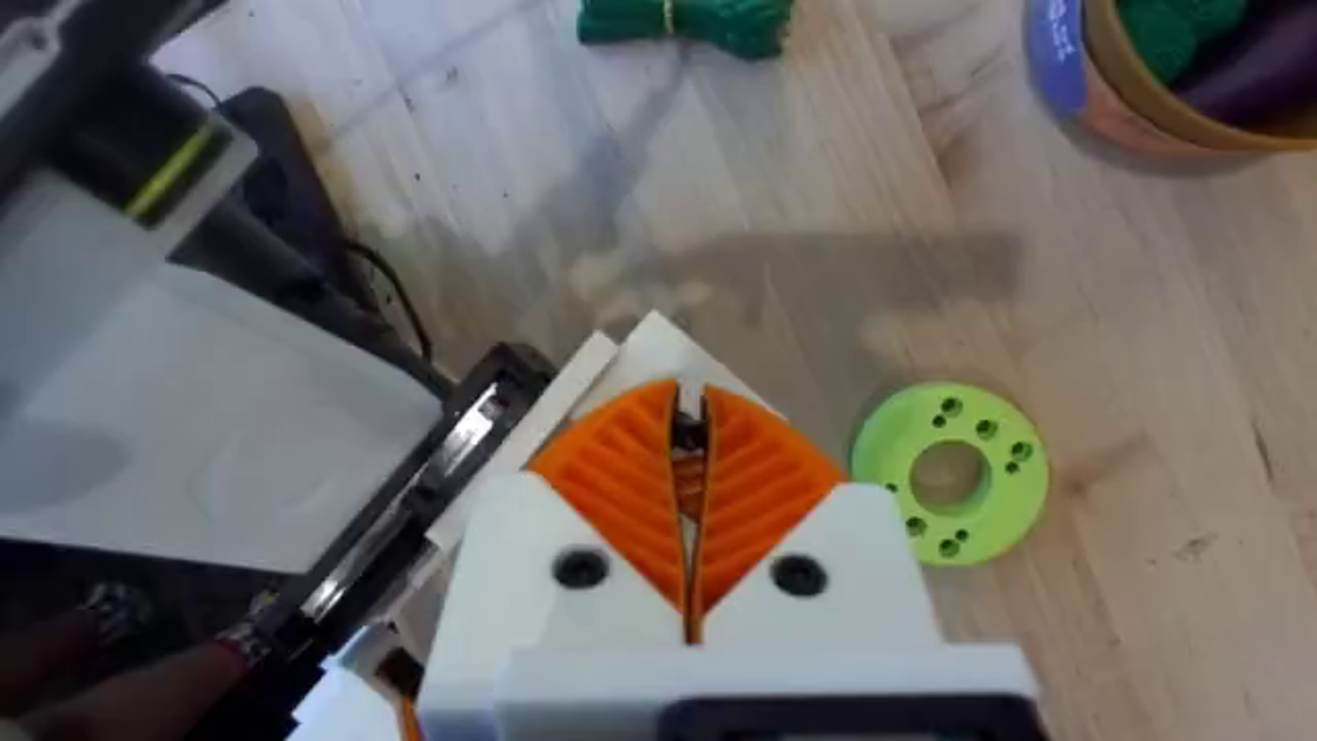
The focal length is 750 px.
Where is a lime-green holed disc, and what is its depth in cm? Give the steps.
Position in the image: (935, 412)
Edges: (895, 395), (1017, 540)
Size in the image = √((1017 − 895)² + (540 − 395)²) = 189 px
Actual size ≈ 9.1 cm
Depth = focal length × actual size / size in the image = 750 × 9.1 / 189 = 36.1 cm
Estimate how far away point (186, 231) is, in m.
0.145
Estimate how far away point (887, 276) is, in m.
0.365
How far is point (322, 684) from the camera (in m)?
0.216
